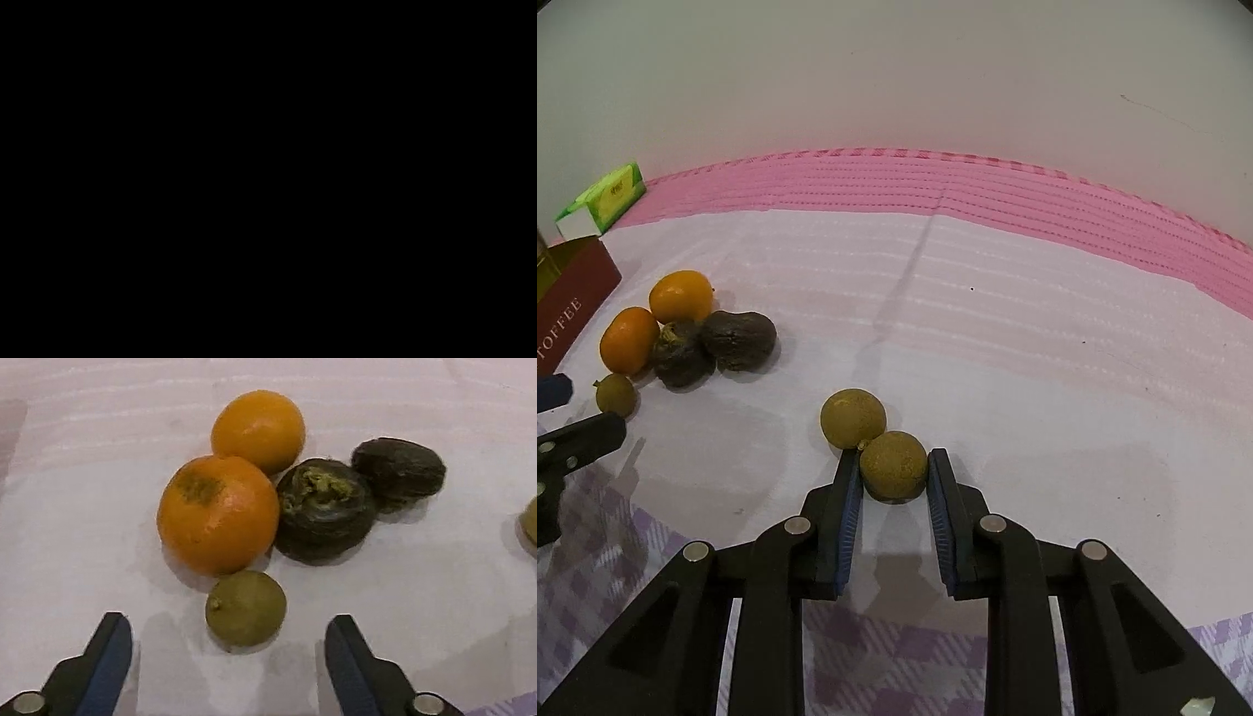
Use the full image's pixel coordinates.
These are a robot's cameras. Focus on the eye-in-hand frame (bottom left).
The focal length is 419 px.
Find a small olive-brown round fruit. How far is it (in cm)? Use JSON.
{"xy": [246, 610], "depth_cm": 12.4}
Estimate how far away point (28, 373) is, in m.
0.23
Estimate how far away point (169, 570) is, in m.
0.15
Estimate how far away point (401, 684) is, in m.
0.08
